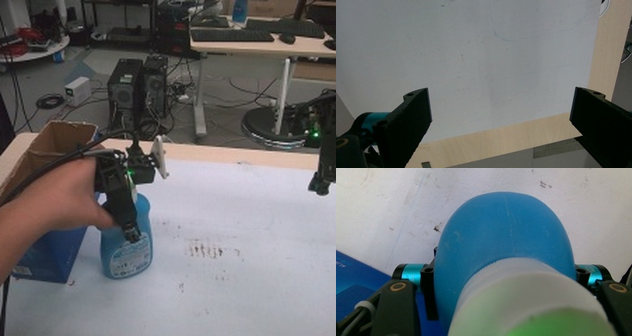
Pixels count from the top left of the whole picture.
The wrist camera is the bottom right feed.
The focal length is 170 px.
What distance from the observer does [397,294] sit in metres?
0.08

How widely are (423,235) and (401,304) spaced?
0.510 feet

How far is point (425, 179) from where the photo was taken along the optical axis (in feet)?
0.67

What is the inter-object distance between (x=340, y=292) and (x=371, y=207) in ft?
0.35

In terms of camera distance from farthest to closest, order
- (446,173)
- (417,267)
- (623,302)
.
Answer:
(446,173), (417,267), (623,302)

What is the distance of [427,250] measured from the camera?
220 millimetres

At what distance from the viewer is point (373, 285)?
0.19 meters

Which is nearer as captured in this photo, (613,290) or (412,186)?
(613,290)

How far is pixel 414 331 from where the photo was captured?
6.1 cm

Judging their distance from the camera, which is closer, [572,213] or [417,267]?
[417,267]

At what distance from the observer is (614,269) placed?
234mm

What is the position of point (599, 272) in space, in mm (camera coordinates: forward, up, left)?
(106, -13, -73)

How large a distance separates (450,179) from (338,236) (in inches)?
6.40

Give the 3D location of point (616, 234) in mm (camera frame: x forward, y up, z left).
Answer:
(225, 23, -179)

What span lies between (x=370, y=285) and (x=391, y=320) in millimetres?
151

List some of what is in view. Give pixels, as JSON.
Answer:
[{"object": "white cap", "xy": [528, 310]}]

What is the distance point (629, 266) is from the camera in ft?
0.77

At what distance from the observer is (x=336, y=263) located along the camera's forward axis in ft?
0.62
